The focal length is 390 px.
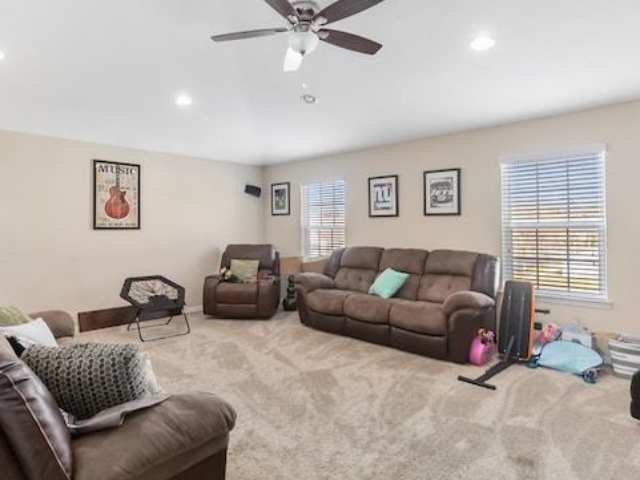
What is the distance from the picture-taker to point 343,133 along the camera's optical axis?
478 cm

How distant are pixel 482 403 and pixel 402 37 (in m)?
2.51

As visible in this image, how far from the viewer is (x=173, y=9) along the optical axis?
2059 mm

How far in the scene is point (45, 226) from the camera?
4387mm

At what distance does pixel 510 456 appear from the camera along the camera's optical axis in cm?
216

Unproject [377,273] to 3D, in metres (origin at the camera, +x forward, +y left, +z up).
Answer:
(5.01, -0.71, -0.42)

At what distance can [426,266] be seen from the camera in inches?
183

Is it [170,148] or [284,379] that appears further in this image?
[170,148]

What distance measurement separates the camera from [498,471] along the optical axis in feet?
6.64

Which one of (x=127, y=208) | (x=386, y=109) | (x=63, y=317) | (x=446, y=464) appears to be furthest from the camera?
(x=127, y=208)

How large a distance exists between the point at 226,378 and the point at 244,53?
8.17 ft

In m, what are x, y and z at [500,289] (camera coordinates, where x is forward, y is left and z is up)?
(4.39, -1.95, -0.54)

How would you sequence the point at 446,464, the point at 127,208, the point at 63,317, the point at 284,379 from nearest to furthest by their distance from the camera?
the point at 446,464
the point at 63,317
the point at 284,379
the point at 127,208

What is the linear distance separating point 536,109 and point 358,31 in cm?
241

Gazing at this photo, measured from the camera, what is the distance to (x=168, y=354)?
3.73 meters

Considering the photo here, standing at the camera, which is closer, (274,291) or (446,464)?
(446,464)

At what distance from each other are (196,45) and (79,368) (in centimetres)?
210

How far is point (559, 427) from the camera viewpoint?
2508mm

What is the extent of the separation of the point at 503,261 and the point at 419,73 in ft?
8.09

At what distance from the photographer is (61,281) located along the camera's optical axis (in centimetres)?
452

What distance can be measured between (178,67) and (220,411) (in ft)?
8.02

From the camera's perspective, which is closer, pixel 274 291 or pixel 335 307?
pixel 335 307

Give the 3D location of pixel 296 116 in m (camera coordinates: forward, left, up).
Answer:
(4.05, 0.26, 1.30)
